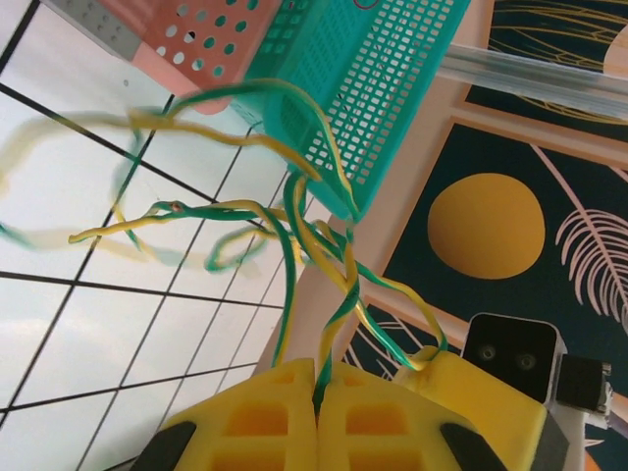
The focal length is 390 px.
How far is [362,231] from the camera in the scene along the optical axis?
0.687 metres

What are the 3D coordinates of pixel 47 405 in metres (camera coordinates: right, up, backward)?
(-0.209, -0.133, -0.304)

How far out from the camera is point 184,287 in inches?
15.52

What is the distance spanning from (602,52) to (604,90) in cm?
6.6

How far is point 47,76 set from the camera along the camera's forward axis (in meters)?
0.212

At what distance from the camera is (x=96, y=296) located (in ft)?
0.992

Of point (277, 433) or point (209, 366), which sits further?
point (209, 366)

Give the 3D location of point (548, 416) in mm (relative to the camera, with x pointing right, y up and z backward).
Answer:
(72, -54, -117)

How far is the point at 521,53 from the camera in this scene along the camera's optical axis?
24.44 inches

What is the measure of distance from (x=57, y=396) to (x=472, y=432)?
0.350 metres

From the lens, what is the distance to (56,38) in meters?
0.208

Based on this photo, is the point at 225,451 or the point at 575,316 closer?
the point at 225,451

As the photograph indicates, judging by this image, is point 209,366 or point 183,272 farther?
point 209,366

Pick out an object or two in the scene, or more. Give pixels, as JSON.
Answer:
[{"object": "twisted strands", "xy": [339, 265]}]

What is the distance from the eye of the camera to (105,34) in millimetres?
150

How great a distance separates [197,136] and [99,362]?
21.2 centimetres

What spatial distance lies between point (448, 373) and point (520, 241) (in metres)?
0.575

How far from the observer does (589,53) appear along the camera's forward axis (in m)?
0.561
